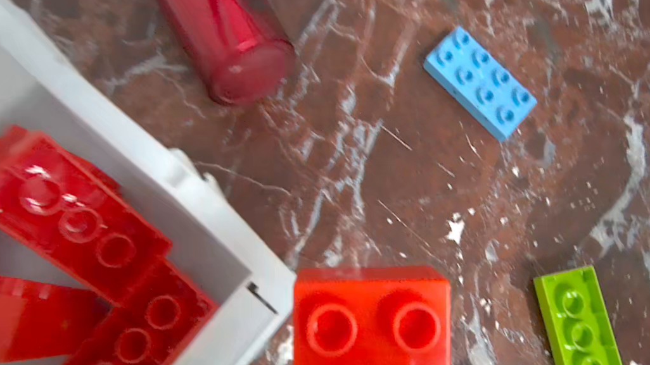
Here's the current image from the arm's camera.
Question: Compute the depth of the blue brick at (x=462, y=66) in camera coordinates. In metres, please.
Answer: 0.252 m.

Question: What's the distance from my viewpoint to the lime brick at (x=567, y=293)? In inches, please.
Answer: 8.9 in.

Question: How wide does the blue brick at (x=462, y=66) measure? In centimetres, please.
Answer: 3.5 cm.

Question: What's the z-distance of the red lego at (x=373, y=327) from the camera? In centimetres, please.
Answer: 8.3 cm.

